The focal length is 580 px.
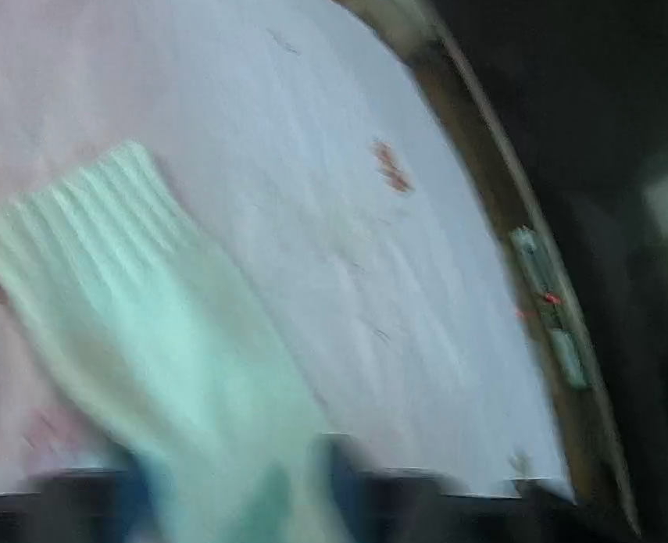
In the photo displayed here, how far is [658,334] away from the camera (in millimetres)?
806

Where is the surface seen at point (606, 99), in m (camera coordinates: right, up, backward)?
(0.449, 0.278, -0.848)

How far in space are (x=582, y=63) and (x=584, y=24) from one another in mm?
71

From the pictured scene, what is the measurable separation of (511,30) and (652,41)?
251 millimetres

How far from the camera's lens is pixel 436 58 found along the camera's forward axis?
993mm

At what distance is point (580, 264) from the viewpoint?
87.6cm

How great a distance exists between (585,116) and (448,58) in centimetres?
28.1

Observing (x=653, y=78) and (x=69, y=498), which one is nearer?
(x=69, y=498)

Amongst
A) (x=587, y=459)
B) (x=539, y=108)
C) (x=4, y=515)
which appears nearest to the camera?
(x=4, y=515)

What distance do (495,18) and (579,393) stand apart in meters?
0.642

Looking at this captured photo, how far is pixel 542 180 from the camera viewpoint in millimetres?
908

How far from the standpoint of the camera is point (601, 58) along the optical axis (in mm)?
847

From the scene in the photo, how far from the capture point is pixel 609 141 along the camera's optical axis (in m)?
0.849

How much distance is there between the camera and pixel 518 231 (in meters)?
0.930

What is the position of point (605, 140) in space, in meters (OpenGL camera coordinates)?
(0.441, 0.211, -0.852)

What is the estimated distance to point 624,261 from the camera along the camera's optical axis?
33.03 inches

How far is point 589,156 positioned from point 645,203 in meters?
0.118

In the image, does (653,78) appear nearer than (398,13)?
Yes

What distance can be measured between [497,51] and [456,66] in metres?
0.082

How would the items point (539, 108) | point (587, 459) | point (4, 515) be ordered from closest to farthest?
point (4, 515)
point (587, 459)
point (539, 108)

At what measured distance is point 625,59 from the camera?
82.5cm

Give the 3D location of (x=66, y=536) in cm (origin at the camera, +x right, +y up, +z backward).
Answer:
(-3.8, -3.8, -7.2)

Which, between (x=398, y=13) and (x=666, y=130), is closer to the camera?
(x=666, y=130)
